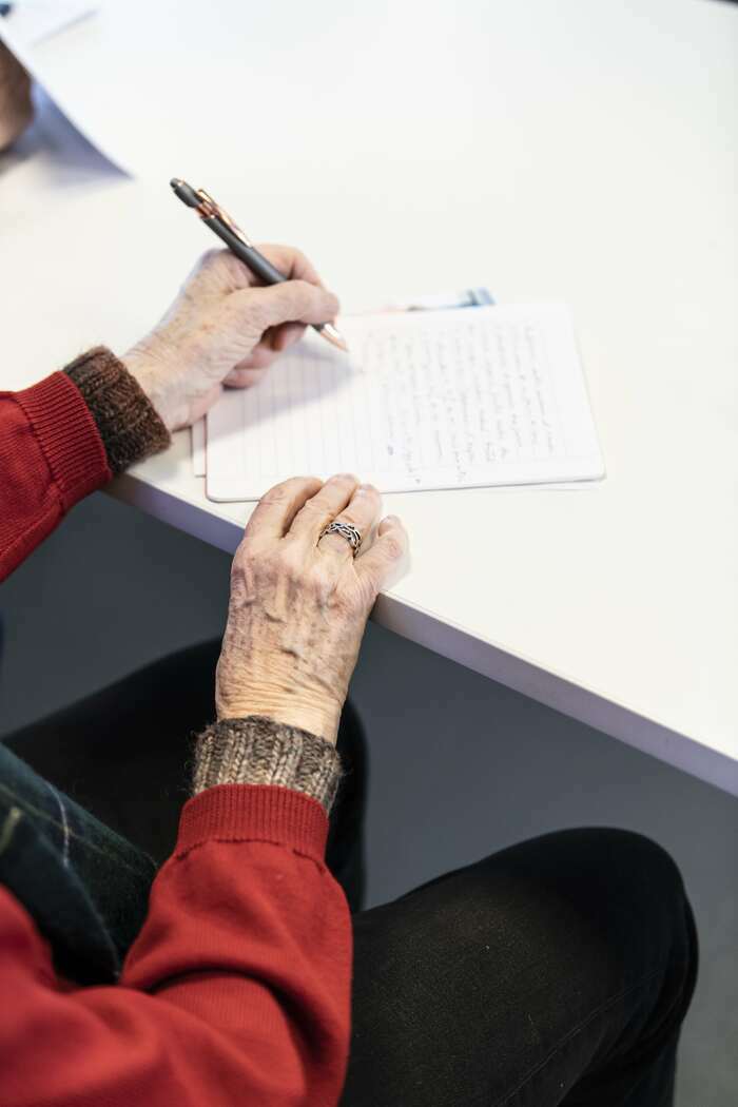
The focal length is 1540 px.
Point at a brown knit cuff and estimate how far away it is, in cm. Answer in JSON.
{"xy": [266, 757], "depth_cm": 71.7}
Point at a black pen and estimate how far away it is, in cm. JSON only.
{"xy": [243, 246], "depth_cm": 84.1}
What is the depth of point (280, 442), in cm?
82.9
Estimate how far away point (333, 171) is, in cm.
95.4
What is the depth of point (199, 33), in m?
1.032
